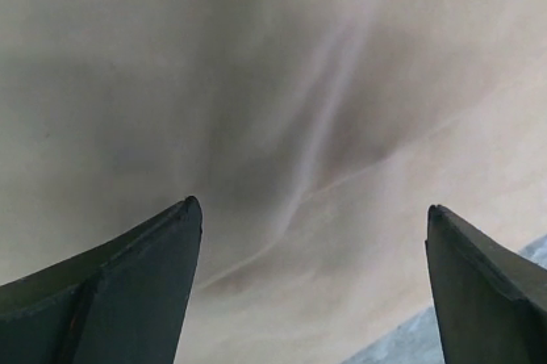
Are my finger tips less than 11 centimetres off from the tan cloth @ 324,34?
yes

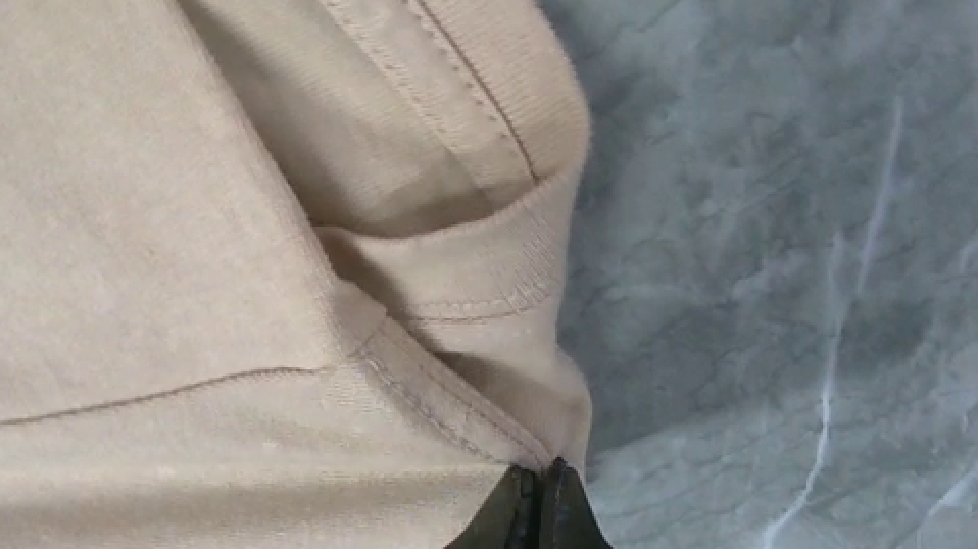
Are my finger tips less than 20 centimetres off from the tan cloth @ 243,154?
yes

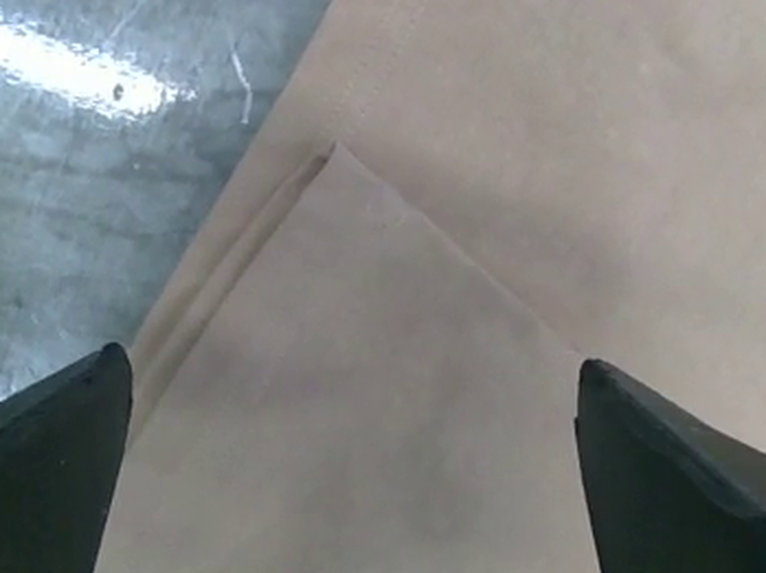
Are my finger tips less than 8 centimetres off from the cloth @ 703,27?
no

